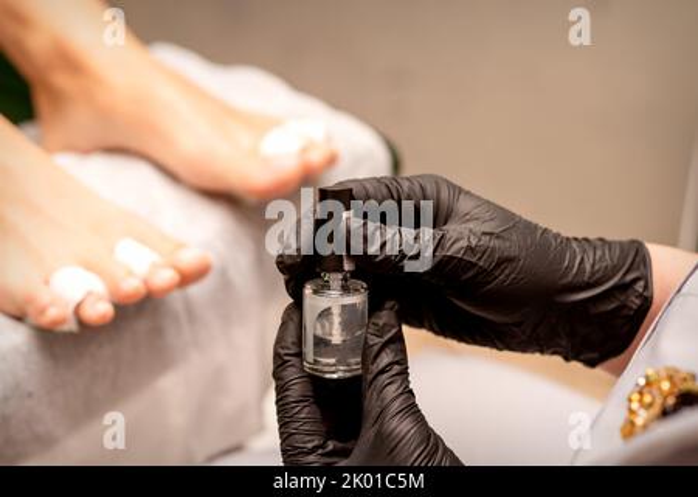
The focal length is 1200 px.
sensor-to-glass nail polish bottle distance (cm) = 48.2
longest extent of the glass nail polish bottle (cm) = 7.7
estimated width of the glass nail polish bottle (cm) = 2.6
